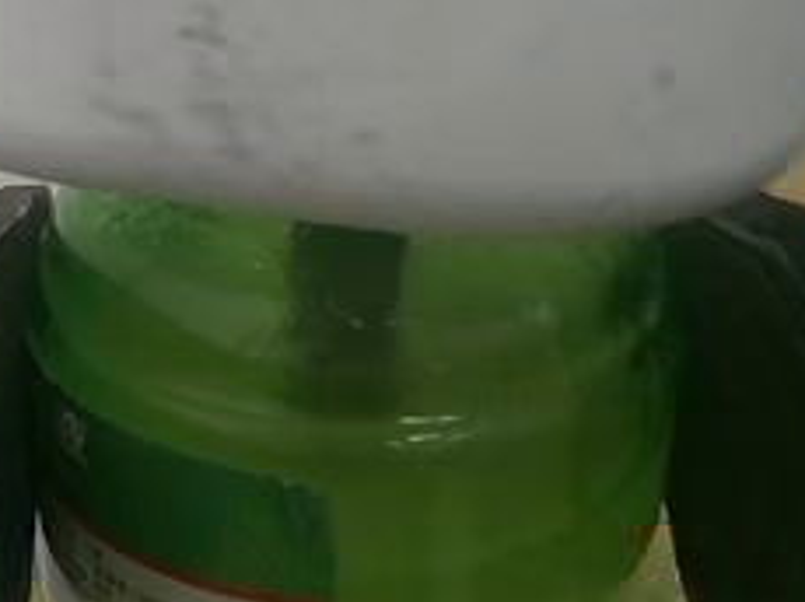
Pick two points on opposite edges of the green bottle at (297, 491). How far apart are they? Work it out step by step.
Physical span: about 3.6 cm
Opposite edges: (46, 472), (656, 520)
Span in the image = sqrt((656 - 46)^2 + (520 - 472)^2) = 612 px
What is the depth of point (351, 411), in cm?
7.2
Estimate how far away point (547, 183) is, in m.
0.057
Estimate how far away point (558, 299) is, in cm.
7.4
